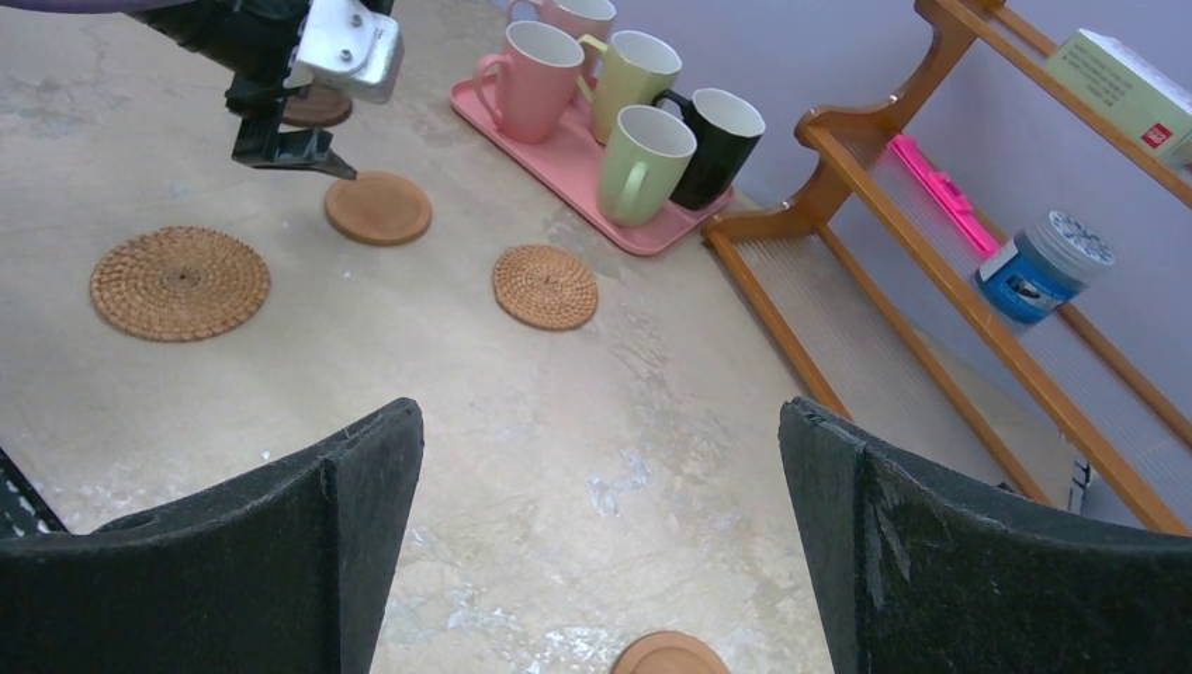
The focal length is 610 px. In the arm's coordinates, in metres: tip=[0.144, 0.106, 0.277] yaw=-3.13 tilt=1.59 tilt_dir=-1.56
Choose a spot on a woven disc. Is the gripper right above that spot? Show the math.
Woven disc: pixel (180, 281)
Spot straight below the gripper: (466, 663)
Error right in the image ≈ -0.241 m
Error up in the image ≈ 0.232 m
Image right, in the arm's axes = (cos(yaw), sin(yaw)) = (cos(-3.13), sin(-3.13)) = (-1.000, -0.012)
Image up, in the arm's axes = (-sin(yaw), cos(yaw)) = (0.012, -1.000)
Move = error right × image right + error up × image up = -0.241 × (-1.000, -0.012) + 0.232 × (0.012, -1.000) = (0.244, -0.229) m
New position = tip + move = (0.144, 0.106) + (0.244, -0.229) = (0.388, -0.123) m
Length of the move = √(0.244² + (-0.229)²) = 0.335 m
Lined up (within 0.02 m)? 0.335 ≥ 0.02, so no
